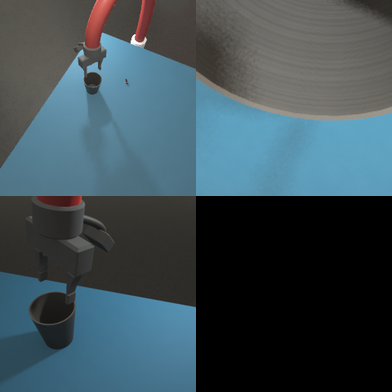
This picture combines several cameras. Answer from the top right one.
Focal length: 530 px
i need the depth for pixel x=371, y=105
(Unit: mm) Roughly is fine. roughly 174 mm
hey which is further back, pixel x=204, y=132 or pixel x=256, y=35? pixel x=204, y=132
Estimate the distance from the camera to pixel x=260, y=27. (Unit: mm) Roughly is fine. roughly 188 mm
